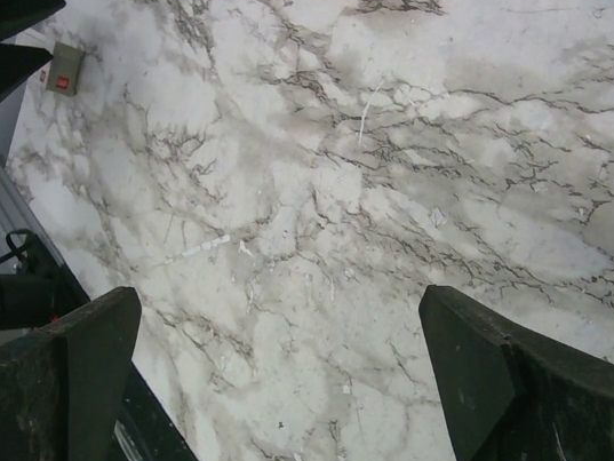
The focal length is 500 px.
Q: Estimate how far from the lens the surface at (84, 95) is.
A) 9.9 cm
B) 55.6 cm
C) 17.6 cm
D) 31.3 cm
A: B)
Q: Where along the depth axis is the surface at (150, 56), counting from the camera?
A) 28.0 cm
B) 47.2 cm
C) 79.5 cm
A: B)
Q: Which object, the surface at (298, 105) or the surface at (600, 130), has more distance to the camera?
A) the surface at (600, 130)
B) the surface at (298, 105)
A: B)
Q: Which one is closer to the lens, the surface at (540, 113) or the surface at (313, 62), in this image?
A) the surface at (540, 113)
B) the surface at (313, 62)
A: A)
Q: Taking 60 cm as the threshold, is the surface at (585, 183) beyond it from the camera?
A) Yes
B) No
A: B)
